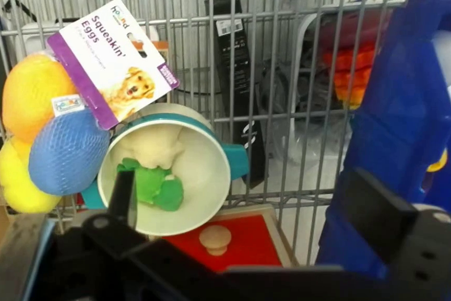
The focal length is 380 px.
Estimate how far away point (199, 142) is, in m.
0.371
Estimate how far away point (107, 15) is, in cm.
33.9
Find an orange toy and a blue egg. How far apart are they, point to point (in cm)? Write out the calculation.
Orange toy: at (39, 81), depth ≈ 31.6 cm
Blue egg: at (69, 148), depth ≈ 30.5 cm
Difference in the image plane ≈ 6.2 cm
Depth difference = 31.6 - 30.5 = 1.1 cm
Total distance = √(difference in the image plane² + depth difference²) = √(6.2² + 1.1²) = 6.3 cm
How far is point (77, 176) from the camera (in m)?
0.319
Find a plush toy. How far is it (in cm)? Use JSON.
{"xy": [25, 198], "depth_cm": 35.3}
